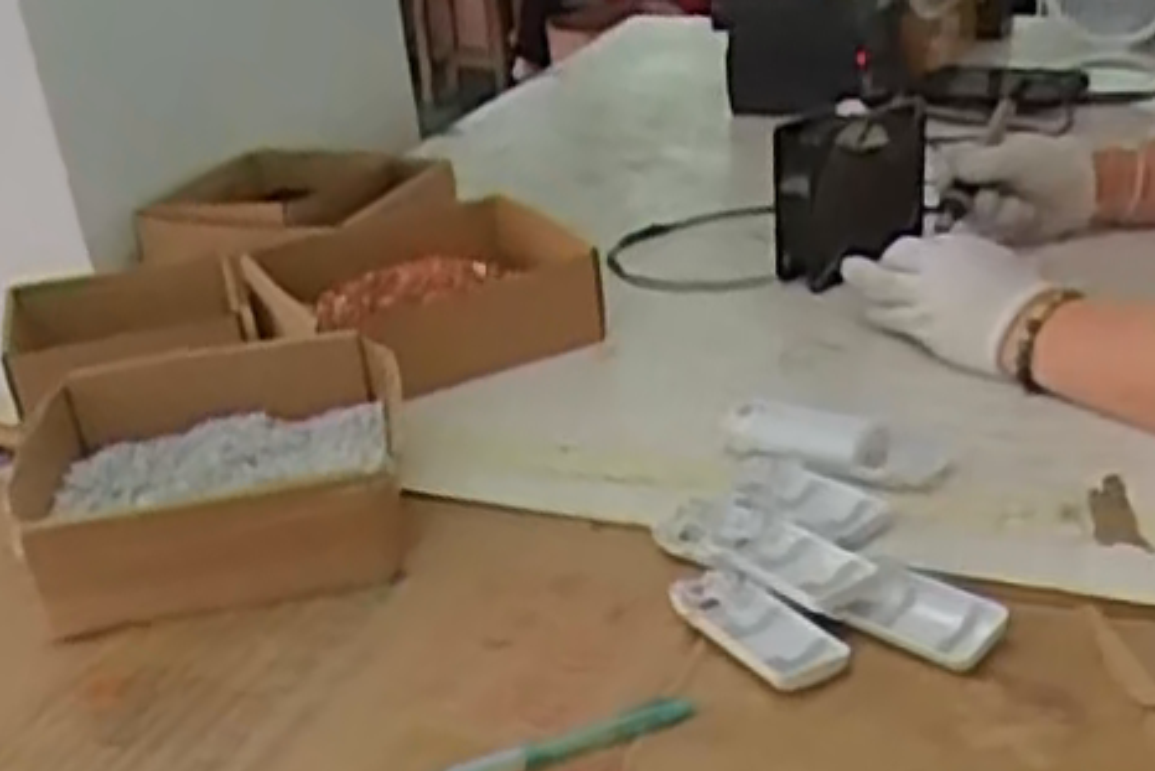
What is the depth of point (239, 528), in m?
0.865
